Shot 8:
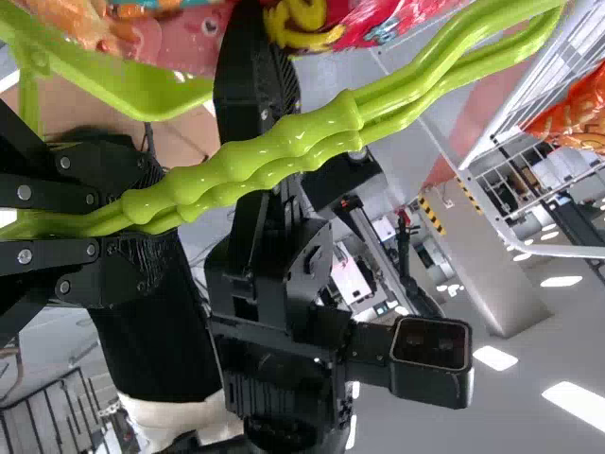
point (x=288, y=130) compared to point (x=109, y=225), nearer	Point (x=288, y=130).
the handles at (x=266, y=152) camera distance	4.9 inches.
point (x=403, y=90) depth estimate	4.9 inches.
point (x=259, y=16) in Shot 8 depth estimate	6.7 inches.
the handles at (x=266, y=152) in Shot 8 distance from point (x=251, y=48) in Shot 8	2.8 inches.
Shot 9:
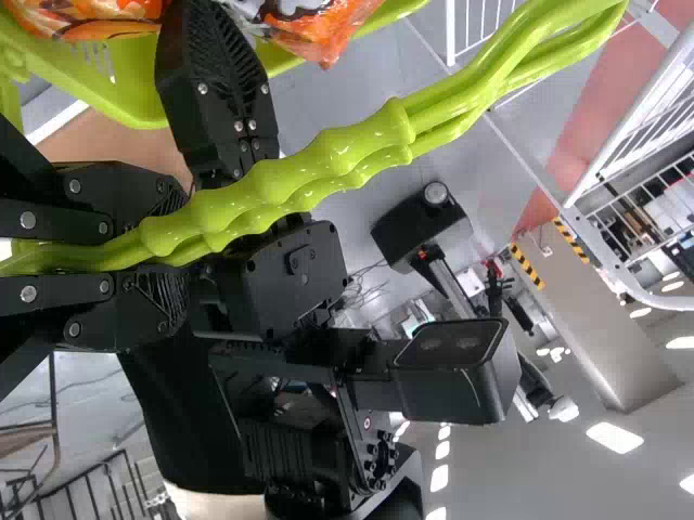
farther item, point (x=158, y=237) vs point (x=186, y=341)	Point (x=186, y=341).
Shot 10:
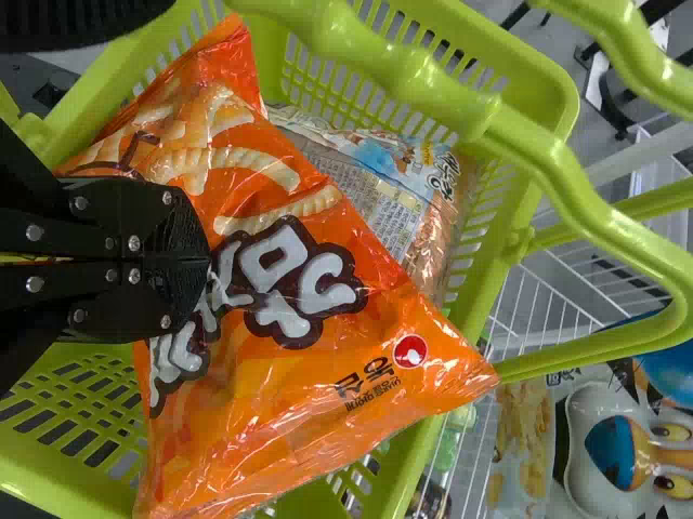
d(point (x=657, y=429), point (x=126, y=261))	15.5 inches.
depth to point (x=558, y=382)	15.6 inches.
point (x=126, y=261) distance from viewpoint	4.9 inches.
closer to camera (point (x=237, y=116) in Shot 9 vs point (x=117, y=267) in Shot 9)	Point (x=117, y=267) in Shot 9.
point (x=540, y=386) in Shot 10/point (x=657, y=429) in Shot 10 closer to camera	Point (x=657, y=429) in Shot 10.
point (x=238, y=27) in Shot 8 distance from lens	6.6 inches.
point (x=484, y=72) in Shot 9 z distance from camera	4.6 inches.
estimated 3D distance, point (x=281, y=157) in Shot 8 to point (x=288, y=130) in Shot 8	0.4 inches.
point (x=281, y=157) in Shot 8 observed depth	4.9 inches.
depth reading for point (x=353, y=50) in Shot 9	58.3 inches.
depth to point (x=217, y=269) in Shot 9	7.6 inches.
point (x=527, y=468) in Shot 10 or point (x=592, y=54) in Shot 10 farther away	Point (x=592, y=54) in Shot 10.
